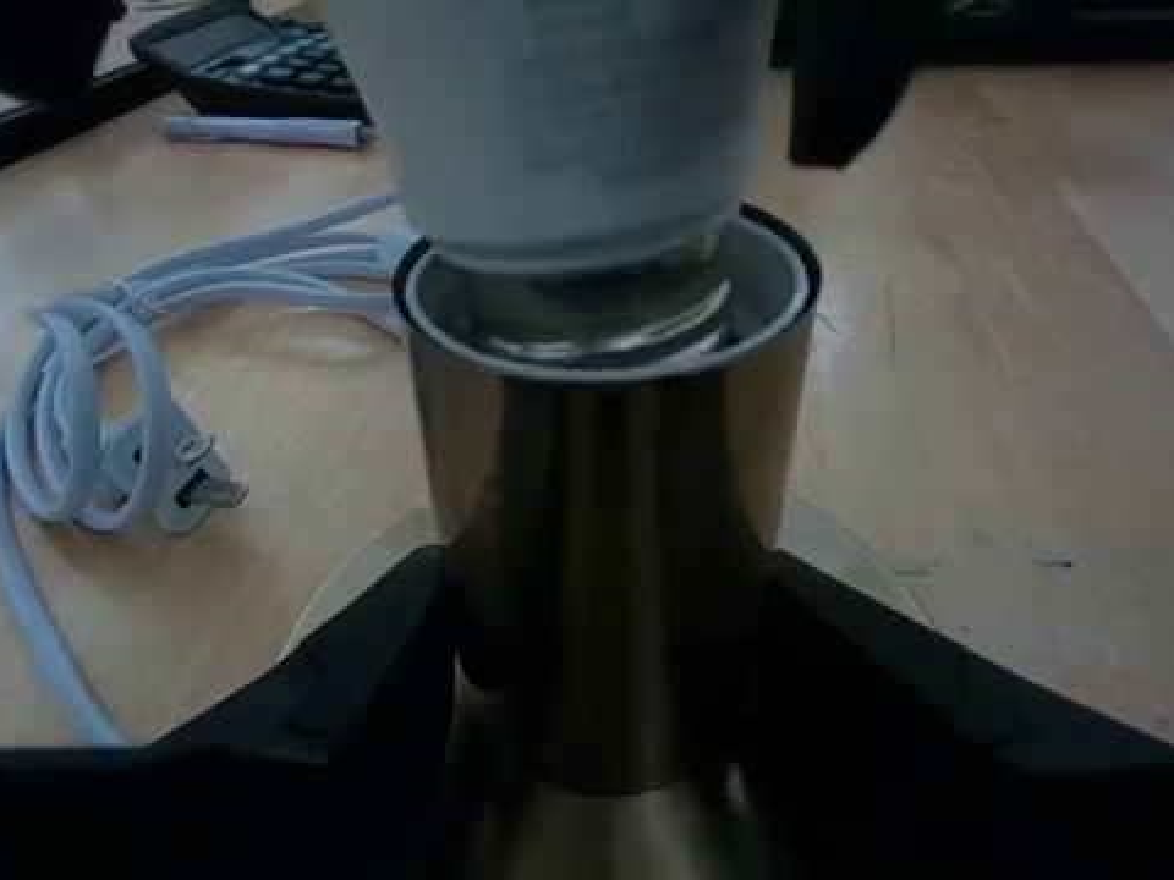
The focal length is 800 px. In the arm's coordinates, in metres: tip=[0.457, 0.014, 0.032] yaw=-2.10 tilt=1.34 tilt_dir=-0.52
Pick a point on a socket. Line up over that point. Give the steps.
Socket: pixel (612, 490)
Where the gripper would land: (600, 721)
Offset right in the image ~ -0.001 m
Offset up in the image ~ -0.022 m (as if seen from straight overhead; perspective puts the point's pixel above the landing spot)
Image right, in the arm's axes = (cos(yaw), sin(yaw)) = (cos(-2.10), sin(-2.10)) = (-0.505, -0.863)
Image up, in the arm's axes = (-sin(yaw), cos(yaw)) = (0.863, -0.505)
Move = offset right * image right + offset up * image up = -0.001 * (-0.505, -0.863) + (-0.022) * (0.863, -0.505) = (-0.018, 0.012) m
New position = tip + move = (0.457, 0.014) + (-0.018, 0.012) = (0.439, 0.026) m
Length of the move = sqrt((-0.018)**2 + 0.012**2) = 0.022 m
Lined up to begin with (within 0.02 m)? 0.022 >= 0.02, so no
